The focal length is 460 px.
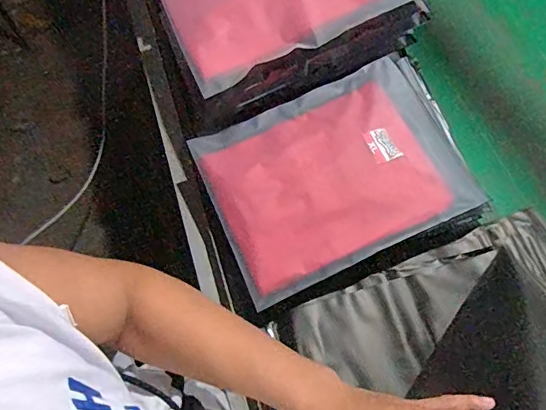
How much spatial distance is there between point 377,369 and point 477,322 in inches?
5.13

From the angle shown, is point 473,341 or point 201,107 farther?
point 201,107

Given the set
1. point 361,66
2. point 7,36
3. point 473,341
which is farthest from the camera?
point 361,66

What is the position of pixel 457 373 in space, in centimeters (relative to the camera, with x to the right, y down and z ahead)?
(18.8, 17.2, 46.8)

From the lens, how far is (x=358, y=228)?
58.7 cm

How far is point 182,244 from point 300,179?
24.6cm

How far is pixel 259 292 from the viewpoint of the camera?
22.44 inches

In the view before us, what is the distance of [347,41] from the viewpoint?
64.1cm

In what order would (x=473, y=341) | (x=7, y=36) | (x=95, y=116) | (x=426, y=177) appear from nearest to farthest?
(x=7, y=36)
(x=473, y=341)
(x=95, y=116)
(x=426, y=177)

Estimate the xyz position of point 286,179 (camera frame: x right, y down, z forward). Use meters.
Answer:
(0.018, -0.035, 0.608)

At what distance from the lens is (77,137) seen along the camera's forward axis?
21.91 inches

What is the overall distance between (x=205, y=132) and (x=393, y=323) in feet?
1.22

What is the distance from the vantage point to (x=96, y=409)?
27.4 cm

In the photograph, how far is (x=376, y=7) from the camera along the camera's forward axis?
62.5 cm

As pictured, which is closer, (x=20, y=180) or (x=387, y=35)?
(x=20, y=180)

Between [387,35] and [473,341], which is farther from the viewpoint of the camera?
[387,35]

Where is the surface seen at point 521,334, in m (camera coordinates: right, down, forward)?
(0.280, 0.146, 0.516)

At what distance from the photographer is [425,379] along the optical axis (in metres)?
0.46

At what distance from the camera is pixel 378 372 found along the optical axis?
55.3 centimetres

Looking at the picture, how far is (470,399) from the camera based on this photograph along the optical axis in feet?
1.31

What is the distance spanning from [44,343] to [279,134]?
1.432 feet

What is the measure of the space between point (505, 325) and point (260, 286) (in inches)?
11.25

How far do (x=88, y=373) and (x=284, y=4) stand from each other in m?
0.55
